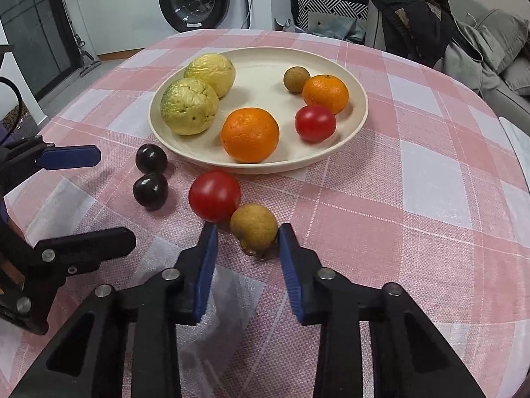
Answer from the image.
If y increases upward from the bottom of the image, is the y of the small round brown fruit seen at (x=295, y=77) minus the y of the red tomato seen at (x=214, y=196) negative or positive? positive
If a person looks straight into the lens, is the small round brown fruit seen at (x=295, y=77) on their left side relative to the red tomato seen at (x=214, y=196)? yes
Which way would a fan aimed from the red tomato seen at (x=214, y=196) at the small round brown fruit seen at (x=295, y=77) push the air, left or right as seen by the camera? right
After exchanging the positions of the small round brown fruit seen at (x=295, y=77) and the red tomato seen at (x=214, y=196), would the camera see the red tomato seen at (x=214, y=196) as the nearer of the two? no
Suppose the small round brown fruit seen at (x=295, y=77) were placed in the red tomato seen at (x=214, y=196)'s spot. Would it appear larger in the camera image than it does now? yes
